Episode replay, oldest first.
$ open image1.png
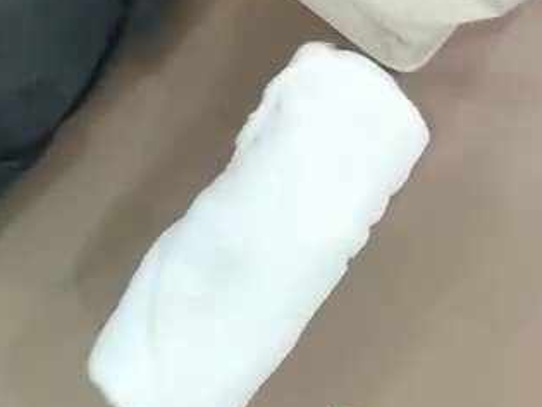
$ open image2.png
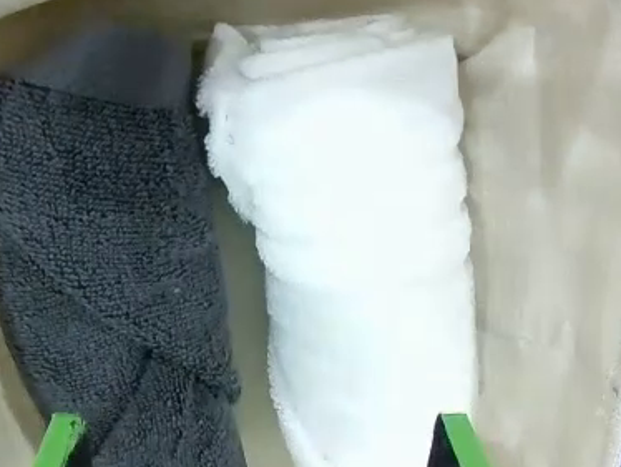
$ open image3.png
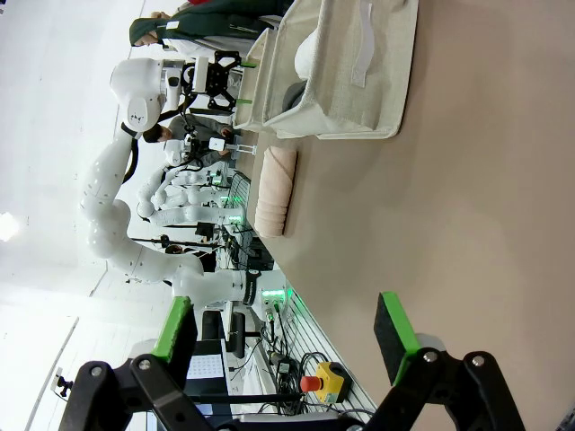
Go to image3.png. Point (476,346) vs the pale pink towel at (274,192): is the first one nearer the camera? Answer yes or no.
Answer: Yes.
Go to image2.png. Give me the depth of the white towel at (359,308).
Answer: About 20.0 cm.
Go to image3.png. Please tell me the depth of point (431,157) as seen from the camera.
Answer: About 32.3 cm.
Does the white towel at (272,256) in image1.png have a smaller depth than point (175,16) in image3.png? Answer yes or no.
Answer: Yes.
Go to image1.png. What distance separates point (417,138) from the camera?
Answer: About 30.2 cm.
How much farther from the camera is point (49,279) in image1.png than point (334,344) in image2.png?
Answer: 12.5 cm.
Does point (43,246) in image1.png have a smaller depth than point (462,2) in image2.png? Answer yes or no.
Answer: No.
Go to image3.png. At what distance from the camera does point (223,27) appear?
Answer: About 187.4 cm.
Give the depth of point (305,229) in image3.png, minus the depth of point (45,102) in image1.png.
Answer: 37.1 cm.
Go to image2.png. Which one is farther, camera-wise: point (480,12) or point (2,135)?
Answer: Point (480,12).
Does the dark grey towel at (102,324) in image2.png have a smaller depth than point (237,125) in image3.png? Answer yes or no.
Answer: Yes.
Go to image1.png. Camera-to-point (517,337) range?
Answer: About 37.8 cm.
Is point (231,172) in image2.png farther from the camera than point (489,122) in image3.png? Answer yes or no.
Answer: No.
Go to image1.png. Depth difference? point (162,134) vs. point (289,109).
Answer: About 5.1 cm.
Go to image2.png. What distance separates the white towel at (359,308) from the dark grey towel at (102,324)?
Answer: About 8.4 cm.
